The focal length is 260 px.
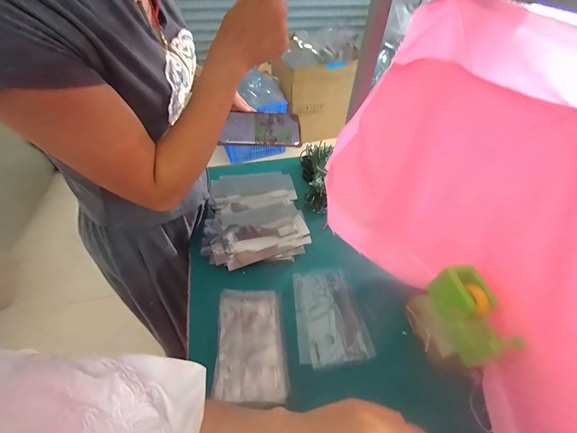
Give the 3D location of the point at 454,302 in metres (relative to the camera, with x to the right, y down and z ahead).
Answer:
(0.254, 0.132, 0.395)

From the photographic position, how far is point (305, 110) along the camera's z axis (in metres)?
2.231

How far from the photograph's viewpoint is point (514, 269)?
15.62 inches

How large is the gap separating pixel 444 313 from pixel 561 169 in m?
0.264

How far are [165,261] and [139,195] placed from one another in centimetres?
22.7

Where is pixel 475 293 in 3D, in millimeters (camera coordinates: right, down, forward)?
(283, 117, 390)

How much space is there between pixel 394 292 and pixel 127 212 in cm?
50.8

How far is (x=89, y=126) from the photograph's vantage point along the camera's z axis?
25.2cm

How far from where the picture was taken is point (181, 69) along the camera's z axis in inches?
14.57

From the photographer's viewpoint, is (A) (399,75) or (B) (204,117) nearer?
(B) (204,117)

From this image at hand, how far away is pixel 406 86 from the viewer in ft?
1.708

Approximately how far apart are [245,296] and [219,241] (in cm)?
13.8

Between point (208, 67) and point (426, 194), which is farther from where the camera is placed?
point (426, 194)

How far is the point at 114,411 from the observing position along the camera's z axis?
0.695ft

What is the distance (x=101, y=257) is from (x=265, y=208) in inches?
13.60

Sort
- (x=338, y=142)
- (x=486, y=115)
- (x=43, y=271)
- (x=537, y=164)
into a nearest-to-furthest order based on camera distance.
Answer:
(x=537, y=164)
(x=486, y=115)
(x=338, y=142)
(x=43, y=271)

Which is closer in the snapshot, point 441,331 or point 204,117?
point 204,117

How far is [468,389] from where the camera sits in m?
0.404

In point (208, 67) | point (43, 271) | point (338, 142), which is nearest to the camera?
point (208, 67)

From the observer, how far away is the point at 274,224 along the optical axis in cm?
57.7

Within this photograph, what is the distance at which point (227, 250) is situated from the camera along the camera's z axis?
0.538 meters

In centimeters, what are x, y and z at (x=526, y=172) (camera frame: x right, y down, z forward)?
(36.7, -6.8, 39.7)

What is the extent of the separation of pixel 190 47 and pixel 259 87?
2109 millimetres
